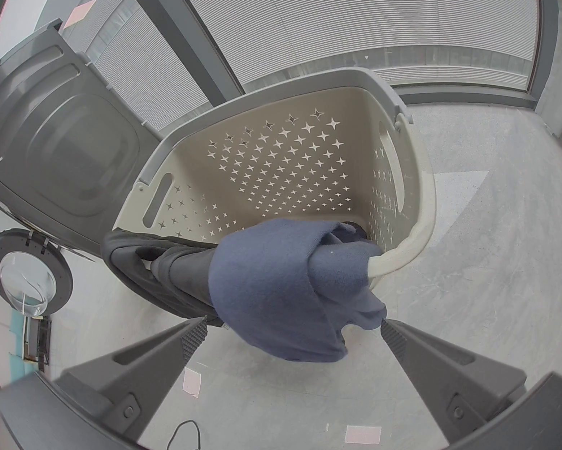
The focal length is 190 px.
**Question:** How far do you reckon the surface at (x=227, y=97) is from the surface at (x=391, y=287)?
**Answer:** Around 32.5 inches

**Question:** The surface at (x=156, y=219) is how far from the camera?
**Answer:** Around 11.9 inches

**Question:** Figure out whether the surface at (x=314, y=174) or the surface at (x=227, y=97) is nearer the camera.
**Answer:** The surface at (x=314, y=174)

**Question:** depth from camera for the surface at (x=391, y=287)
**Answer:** Around 14.2 inches

